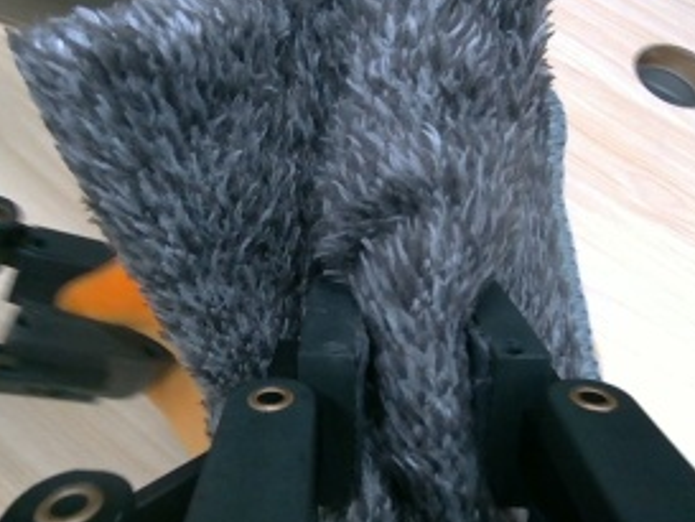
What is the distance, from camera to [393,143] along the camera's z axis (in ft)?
0.280

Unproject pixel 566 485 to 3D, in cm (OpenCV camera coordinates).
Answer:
(2.5, 2.6, 6.2)

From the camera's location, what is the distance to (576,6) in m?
0.338

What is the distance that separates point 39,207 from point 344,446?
0.745ft

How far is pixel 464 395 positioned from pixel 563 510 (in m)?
0.020

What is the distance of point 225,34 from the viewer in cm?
8.1

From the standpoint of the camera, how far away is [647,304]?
9.65 inches

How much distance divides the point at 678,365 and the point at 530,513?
0.194 metres

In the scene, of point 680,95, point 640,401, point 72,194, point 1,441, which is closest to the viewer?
point 1,441

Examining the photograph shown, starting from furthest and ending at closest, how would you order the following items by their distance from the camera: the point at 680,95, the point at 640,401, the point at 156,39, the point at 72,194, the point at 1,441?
the point at 680,95 > the point at 72,194 > the point at 640,401 > the point at 1,441 > the point at 156,39

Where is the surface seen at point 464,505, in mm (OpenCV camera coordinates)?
(17, 35, 78)

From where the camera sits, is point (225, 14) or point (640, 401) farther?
point (640, 401)

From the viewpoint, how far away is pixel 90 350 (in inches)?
4.60

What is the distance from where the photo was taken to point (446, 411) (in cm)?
7.8

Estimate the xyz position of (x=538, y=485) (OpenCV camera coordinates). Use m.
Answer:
(0.026, 0.030, 0.073)

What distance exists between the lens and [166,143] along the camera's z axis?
8.1cm

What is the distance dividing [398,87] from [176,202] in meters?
0.038

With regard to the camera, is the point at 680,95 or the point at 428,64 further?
the point at 680,95

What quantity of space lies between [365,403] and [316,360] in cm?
1.4

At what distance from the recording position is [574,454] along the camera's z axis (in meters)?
0.061

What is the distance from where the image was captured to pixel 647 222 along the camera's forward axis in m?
0.266

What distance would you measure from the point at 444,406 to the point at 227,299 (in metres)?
0.038

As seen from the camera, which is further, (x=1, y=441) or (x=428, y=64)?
(x=1, y=441)
